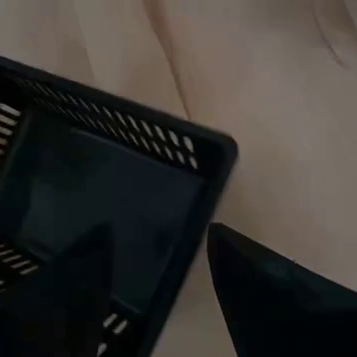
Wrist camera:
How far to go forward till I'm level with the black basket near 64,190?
Roughly 8.7 centimetres.

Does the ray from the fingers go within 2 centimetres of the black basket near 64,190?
No

